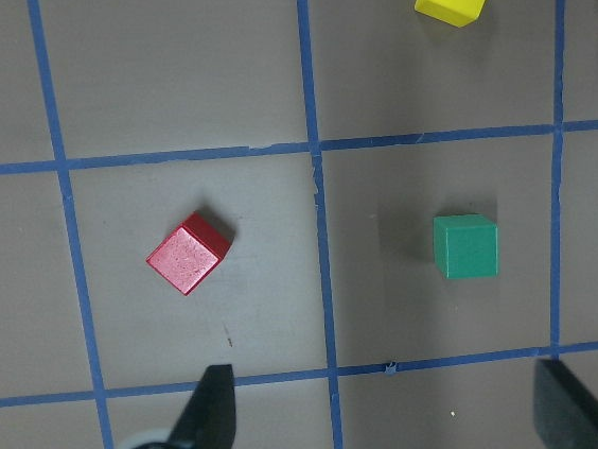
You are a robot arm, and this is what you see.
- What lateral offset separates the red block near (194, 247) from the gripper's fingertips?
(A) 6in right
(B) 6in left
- (B) 6in left
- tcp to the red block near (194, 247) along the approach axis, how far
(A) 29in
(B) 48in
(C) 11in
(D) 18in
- (C) 11in
